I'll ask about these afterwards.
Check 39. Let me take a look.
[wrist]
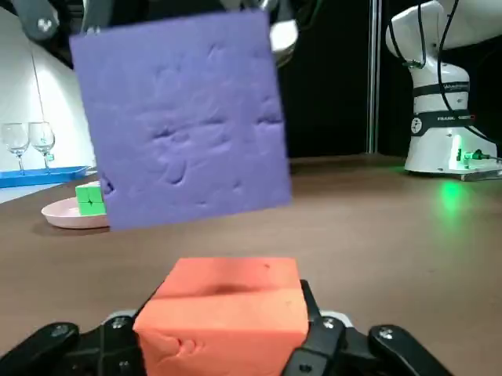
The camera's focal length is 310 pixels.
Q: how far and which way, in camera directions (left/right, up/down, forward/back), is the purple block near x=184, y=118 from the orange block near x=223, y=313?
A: left 0.9cm, up 6.5cm and back 2.2cm
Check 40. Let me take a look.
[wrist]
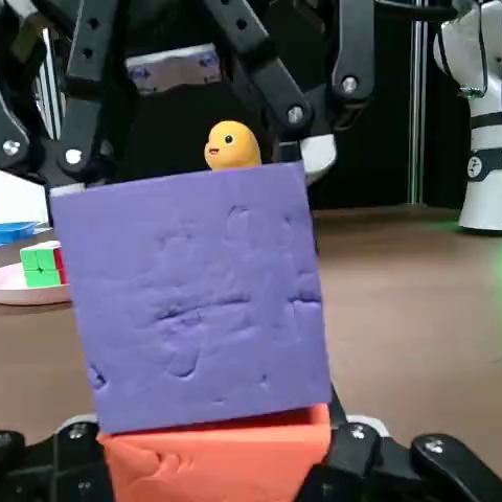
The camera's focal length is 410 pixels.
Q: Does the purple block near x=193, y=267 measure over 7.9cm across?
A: no
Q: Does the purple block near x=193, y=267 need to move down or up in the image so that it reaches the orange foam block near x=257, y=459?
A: down
